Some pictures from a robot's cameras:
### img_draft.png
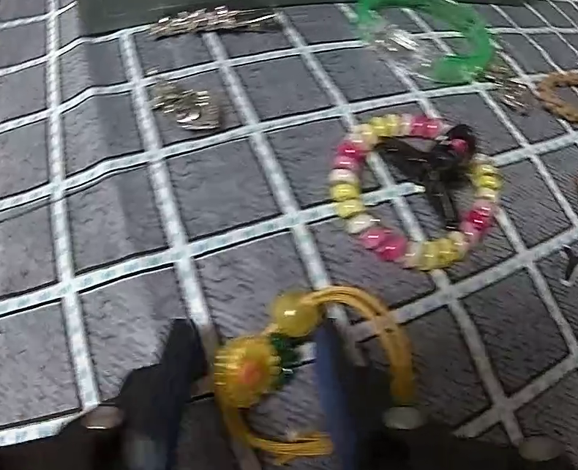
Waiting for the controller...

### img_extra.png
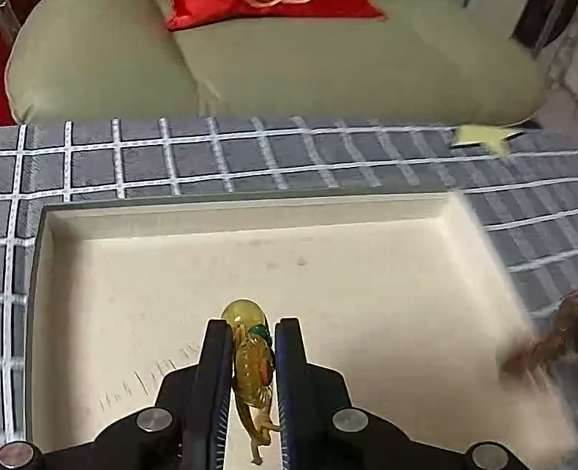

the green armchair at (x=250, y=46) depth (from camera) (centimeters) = 65.5
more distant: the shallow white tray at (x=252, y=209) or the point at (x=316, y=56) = point at (x=316, y=56)
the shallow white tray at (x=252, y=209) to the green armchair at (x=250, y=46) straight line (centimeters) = 46.2
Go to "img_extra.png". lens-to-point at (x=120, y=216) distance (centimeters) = 25.9
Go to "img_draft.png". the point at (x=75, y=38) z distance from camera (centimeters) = 19.3
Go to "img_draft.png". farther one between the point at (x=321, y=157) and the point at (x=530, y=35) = point at (x=530, y=35)
